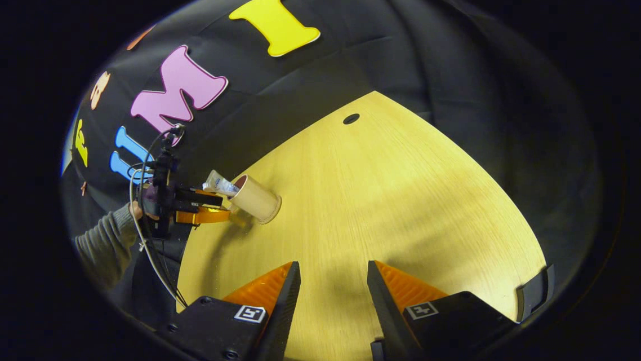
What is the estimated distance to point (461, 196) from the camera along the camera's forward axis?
175mm

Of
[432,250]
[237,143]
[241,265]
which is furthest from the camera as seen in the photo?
[237,143]

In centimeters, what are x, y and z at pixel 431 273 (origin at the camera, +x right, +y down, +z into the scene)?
(11.8, 11.2, 14.1)

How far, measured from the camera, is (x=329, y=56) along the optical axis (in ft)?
1.45

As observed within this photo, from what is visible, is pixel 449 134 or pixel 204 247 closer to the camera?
pixel 449 134

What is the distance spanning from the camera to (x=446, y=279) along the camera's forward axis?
125mm

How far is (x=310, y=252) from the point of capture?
10.50 inches

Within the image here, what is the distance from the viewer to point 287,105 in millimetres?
561

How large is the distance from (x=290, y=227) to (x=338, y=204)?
4.29 inches

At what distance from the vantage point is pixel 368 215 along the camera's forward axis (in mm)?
252

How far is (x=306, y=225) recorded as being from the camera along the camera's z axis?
0.31 metres

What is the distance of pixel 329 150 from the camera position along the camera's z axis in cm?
44.5

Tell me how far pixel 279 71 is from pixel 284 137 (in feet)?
0.94

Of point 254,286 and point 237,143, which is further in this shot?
point 237,143

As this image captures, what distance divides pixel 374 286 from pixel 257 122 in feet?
2.07

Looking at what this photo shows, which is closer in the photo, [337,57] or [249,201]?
[249,201]

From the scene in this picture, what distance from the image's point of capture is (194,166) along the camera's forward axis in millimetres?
636

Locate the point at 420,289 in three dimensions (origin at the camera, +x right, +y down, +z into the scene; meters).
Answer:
(0.063, 0.078, 0.082)

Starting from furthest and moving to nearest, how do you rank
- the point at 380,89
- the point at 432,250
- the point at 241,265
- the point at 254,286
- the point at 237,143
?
the point at 237,143 > the point at 380,89 > the point at 241,265 > the point at 432,250 > the point at 254,286

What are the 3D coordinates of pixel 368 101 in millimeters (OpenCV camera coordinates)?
(151, -285, 513)

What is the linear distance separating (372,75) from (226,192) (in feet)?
1.93

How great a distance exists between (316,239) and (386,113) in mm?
369

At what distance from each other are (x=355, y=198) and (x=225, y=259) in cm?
40.0
